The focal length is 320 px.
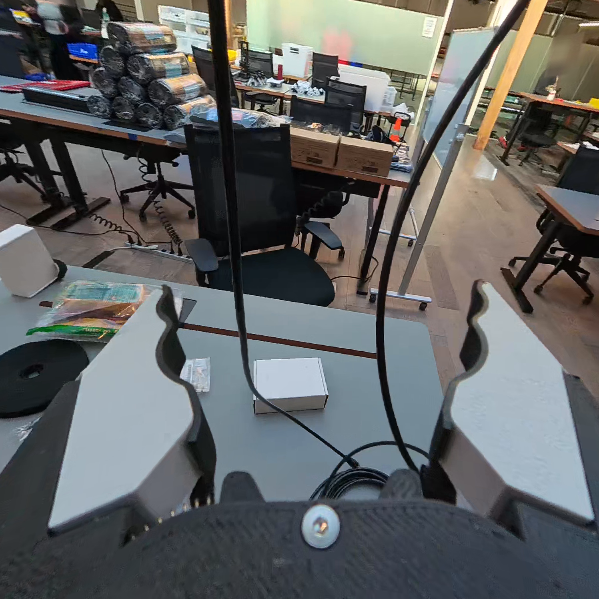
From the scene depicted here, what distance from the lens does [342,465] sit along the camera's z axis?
2.062ft

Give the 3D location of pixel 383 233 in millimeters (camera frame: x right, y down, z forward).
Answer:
(782, -600, 2880)

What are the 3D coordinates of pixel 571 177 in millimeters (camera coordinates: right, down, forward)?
(2077, -926, 2287)

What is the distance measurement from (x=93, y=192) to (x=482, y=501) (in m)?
3.621

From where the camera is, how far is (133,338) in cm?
10.0

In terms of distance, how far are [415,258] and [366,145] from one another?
73.0 cm

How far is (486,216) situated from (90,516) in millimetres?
4246

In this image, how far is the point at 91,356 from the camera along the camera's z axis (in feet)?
2.576

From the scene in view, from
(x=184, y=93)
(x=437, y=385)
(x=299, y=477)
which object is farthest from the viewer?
(x=184, y=93)

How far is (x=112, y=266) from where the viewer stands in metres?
2.258

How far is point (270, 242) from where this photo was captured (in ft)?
5.407

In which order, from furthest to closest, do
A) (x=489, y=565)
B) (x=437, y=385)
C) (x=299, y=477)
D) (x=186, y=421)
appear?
(x=437, y=385) → (x=299, y=477) → (x=186, y=421) → (x=489, y=565)

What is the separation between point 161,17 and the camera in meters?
5.249

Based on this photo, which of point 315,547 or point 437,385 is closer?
point 315,547

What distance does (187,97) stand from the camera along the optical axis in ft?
6.509

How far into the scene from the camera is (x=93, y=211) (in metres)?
2.766

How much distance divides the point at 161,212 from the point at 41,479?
2.308m

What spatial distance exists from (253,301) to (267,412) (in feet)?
1.213

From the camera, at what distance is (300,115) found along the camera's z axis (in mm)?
2300

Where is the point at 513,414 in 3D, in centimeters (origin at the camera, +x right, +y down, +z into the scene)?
(4.8, 2.6, 6.8)

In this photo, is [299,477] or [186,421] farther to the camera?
[299,477]

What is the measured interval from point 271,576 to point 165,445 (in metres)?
0.034

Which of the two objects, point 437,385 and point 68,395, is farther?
point 437,385
